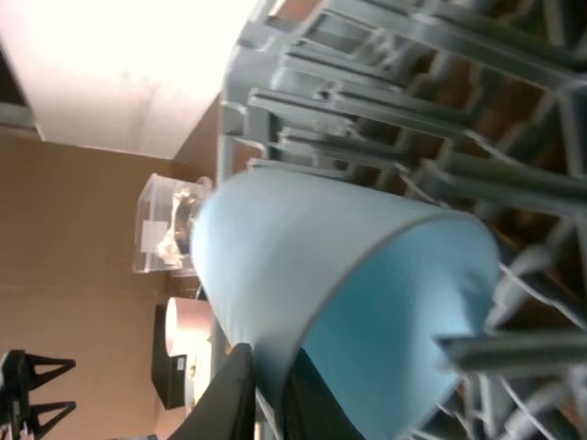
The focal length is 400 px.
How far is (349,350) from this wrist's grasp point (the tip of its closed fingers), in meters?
0.063

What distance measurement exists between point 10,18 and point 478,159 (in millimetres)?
685

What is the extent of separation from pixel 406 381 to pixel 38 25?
2.260 ft

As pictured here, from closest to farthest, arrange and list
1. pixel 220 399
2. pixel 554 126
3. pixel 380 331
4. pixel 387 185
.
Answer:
1. pixel 220 399
2. pixel 380 331
3. pixel 554 126
4. pixel 387 185

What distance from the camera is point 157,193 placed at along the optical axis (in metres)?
0.714

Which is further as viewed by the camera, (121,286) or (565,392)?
(121,286)

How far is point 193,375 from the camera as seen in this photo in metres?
0.654

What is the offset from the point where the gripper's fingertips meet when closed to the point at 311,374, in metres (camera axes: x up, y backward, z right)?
(0.005, 0.018, 0.010)

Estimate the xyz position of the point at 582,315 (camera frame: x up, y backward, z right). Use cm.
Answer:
(-3.6, -15.5, 10.8)

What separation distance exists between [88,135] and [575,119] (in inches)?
42.13

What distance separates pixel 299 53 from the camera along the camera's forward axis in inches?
12.20

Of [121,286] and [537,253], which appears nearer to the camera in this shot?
[537,253]

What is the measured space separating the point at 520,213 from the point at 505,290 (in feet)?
0.120

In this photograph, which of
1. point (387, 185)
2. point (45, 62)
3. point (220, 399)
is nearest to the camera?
point (220, 399)

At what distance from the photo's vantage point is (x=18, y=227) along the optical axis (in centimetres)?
99.9

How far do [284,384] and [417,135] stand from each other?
206 mm

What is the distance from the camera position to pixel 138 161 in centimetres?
115.8

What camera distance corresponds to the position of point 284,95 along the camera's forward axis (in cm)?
29.8

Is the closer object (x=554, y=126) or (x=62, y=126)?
(x=554, y=126)

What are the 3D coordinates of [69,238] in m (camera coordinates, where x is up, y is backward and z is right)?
(-0.052, -1.054, -0.620)

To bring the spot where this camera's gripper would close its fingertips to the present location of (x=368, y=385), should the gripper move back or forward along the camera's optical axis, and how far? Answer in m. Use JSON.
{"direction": "forward", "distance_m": 0.047}

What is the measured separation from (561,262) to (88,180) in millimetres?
1162

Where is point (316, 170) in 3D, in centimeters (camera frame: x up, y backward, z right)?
(3.7, -29.6, 1.6)

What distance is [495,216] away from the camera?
197mm

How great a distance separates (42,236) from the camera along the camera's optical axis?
1.024m

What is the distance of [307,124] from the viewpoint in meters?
0.345

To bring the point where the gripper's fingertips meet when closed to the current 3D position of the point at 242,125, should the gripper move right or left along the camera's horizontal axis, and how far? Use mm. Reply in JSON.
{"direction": "left", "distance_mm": 37}
